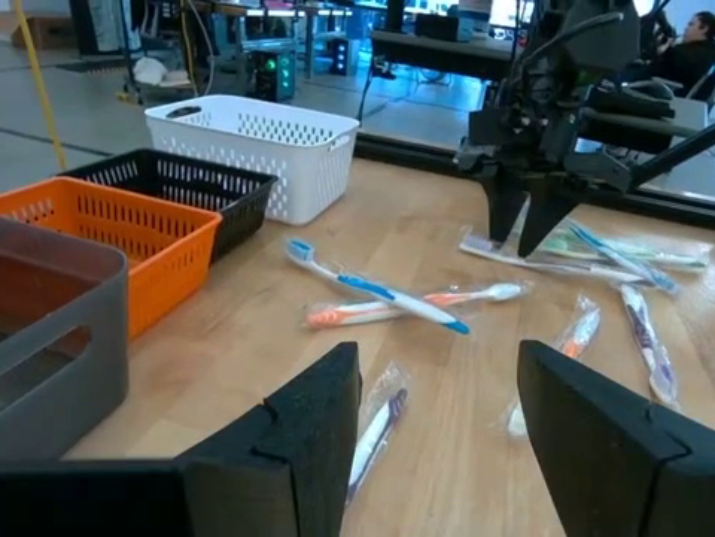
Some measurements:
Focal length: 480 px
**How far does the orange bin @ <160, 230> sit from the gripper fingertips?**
The gap is 32.9 centimetres.

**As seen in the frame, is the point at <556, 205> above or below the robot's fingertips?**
The point at <556, 205> appears above the robot's fingertips in the frame.

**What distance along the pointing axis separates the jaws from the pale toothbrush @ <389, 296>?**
That'd be 24.3 centimetres.

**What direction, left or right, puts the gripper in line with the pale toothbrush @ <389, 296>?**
Left, that's it.

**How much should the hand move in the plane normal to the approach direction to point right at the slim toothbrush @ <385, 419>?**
It's 1.4 centimetres to the left and 11.8 centimetres down.

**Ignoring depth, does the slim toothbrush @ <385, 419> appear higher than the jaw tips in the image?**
No.

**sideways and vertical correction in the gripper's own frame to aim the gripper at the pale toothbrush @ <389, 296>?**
Aligning the claw with the pale toothbrush @ <389, 296> in the gripper frame takes 1.2 centimetres to the left and 8.6 centimetres down.

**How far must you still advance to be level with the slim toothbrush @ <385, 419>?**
That'd be 13.4 centimetres.

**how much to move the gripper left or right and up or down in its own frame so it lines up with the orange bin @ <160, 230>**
To center the orange bin @ <160, 230> on the tool axis, the gripper moves 19.1 centimetres to the left and 4.1 centimetres down.

